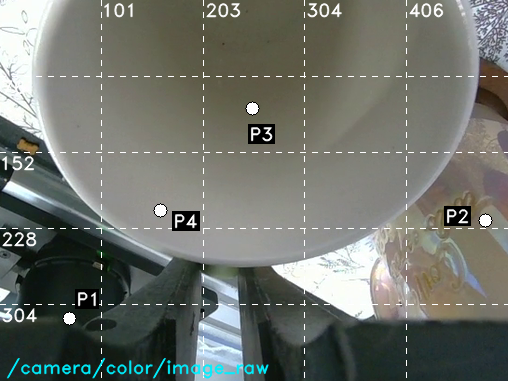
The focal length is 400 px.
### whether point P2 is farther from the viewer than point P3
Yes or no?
yes

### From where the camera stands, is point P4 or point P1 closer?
point P4

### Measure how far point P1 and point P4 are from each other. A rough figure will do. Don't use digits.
one hundred forty-three millimetres

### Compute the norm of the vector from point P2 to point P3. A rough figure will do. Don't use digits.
ninety-six millimetres

